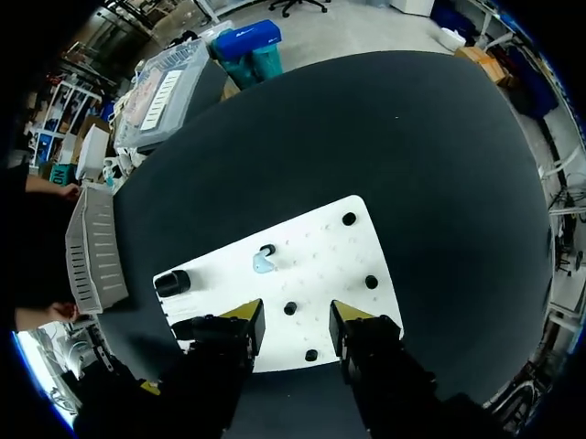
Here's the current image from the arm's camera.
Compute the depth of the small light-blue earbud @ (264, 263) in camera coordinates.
0.154 m
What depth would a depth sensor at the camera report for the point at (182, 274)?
0.185 m
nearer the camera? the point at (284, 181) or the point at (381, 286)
the point at (381, 286)
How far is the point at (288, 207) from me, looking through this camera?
0.190 m
